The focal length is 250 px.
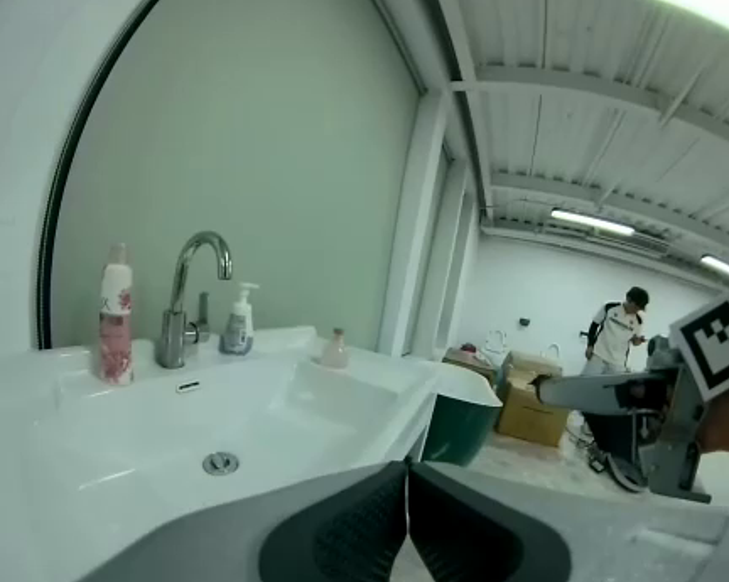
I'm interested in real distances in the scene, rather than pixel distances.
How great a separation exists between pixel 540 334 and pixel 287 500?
5.12 metres

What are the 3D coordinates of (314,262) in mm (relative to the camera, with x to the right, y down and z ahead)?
(-213, -124, 1112)

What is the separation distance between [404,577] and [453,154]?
349.0 centimetres

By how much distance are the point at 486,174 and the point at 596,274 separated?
9.776 feet

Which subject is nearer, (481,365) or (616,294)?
(481,365)

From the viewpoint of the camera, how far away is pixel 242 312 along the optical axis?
23.24 inches

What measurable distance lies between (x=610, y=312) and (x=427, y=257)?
2.11 metres

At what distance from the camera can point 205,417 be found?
0.45m

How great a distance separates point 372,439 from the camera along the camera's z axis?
303mm

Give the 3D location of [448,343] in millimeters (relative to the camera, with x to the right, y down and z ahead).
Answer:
(1184, 730, 3427)

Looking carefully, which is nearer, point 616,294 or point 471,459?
point 471,459

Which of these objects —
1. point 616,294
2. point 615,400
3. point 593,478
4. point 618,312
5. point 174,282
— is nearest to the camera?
point 615,400

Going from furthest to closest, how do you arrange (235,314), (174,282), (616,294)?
(616,294) > (235,314) > (174,282)

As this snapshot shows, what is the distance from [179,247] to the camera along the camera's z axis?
0.61m

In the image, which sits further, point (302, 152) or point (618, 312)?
point (618, 312)

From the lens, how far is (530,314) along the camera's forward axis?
13.378 ft

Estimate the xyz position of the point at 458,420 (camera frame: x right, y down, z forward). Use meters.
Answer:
(0.396, 0.555, 0.946)

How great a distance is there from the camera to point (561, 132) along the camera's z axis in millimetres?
2031

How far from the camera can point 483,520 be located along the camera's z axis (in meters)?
0.05

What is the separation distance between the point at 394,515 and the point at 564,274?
530.7 centimetres

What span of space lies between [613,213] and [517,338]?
267.0 cm

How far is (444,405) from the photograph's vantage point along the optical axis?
0.93m

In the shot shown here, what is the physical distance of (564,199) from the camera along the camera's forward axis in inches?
113.16
